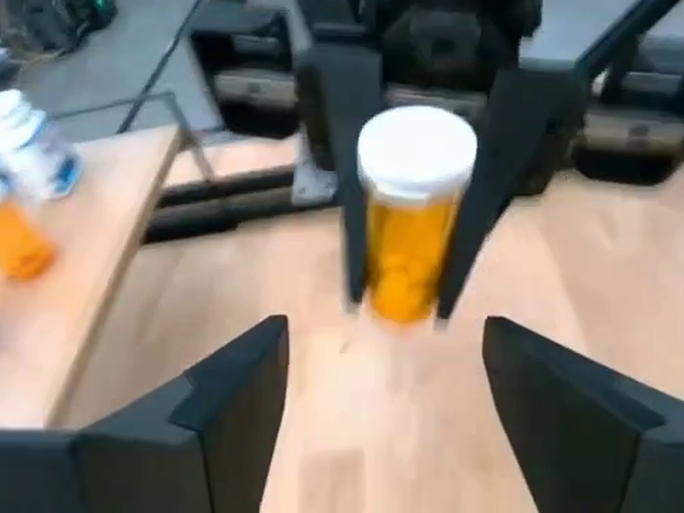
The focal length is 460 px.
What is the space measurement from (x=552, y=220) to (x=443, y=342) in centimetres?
18.2

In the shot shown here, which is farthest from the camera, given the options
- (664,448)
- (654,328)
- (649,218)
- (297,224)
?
(297,224)

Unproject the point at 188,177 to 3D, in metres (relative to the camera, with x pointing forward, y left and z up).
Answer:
(0.652, 0.216, 0.112)

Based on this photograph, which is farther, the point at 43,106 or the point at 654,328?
the point at 43,106

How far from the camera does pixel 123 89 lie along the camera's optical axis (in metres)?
3.012

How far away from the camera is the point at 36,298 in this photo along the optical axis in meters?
0.326

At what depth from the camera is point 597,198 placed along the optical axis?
0.477m

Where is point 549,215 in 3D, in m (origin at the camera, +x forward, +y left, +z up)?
(0.473, -0.213, 0.042)

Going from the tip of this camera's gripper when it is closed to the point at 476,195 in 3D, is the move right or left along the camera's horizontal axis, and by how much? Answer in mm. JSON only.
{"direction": "right", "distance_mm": 29}

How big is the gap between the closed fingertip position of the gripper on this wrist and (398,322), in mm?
22

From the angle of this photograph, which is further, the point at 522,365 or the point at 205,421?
the point at 522,365

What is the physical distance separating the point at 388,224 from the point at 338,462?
0.963ft

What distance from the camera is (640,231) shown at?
0.436m

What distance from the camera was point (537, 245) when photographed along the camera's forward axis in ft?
1.477

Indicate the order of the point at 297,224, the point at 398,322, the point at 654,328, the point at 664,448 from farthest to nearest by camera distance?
1. the point at 297,224
2. the point at 654,328
3. the point at 398,322
4. the point at 664,448

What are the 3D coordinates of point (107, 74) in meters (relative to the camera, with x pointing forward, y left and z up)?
(3.246, 1.655, 1.282)

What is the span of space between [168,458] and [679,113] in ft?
0.560

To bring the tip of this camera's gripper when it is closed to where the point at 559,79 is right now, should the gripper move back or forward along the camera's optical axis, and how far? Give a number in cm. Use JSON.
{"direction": "forward", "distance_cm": 2.2}

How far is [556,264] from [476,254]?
344 mm

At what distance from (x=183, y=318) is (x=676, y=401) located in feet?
1.552

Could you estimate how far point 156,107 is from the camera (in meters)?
2.783

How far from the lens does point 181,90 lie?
111.15 inches

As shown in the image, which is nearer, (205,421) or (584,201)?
(205,421)

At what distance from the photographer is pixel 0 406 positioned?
26.6 centimetres

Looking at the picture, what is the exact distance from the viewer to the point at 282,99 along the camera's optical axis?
17.6 centimetres

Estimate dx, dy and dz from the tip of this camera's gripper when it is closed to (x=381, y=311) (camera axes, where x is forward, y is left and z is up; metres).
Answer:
(0.021, -0.001, 0.005)

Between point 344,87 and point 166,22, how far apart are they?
431.2 centimetres
